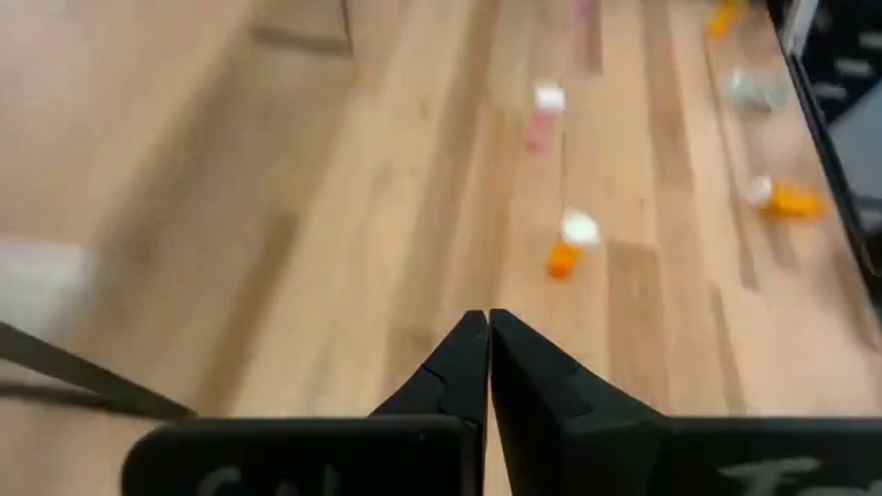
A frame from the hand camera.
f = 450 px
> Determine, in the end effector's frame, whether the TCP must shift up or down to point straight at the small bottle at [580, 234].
down
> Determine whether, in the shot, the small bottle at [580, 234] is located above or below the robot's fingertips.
above
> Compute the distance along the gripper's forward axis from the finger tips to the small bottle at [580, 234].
21.5 cm
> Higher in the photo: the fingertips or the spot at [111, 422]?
the fingertips
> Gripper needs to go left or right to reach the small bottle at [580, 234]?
right
